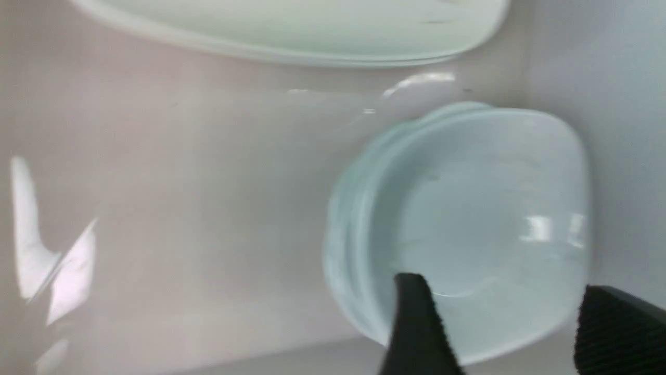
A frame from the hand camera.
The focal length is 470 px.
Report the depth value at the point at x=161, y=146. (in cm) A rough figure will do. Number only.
25

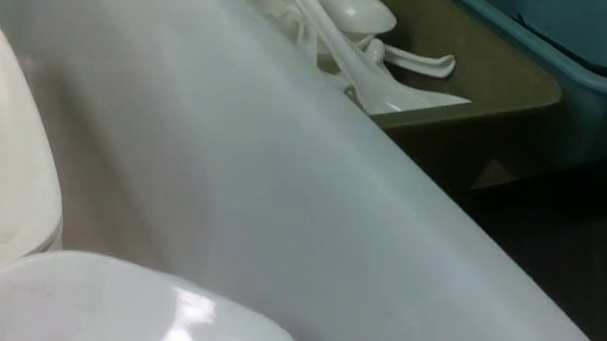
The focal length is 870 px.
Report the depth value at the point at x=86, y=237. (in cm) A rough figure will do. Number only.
47

